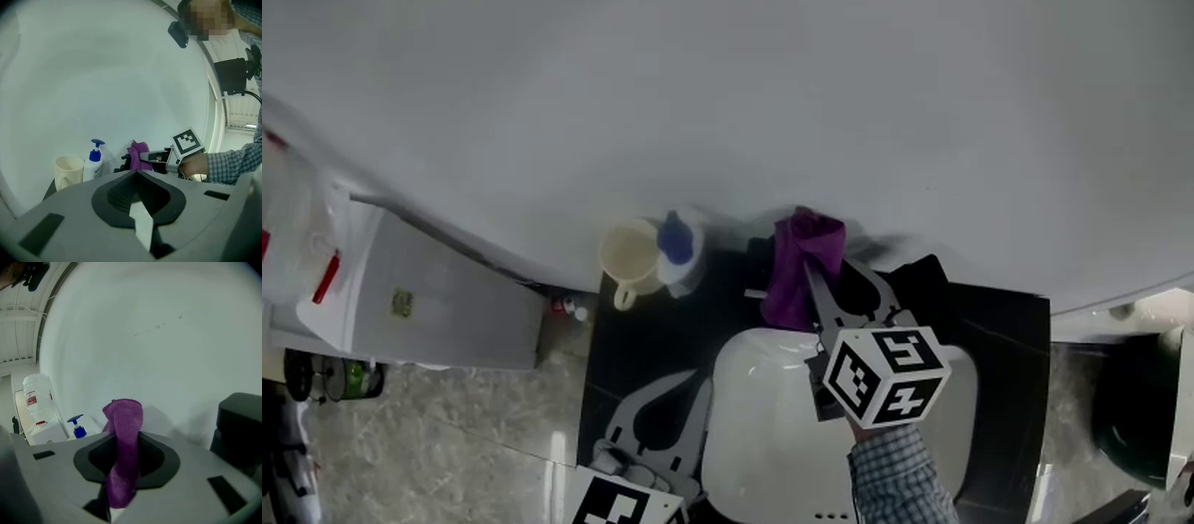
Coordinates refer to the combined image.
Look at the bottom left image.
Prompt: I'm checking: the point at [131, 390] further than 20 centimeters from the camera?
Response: No

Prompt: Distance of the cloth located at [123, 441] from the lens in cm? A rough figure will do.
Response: 8 centimeters

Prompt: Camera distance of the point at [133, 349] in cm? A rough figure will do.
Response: 10 centimeters

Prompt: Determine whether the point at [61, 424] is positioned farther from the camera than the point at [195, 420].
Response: Yes

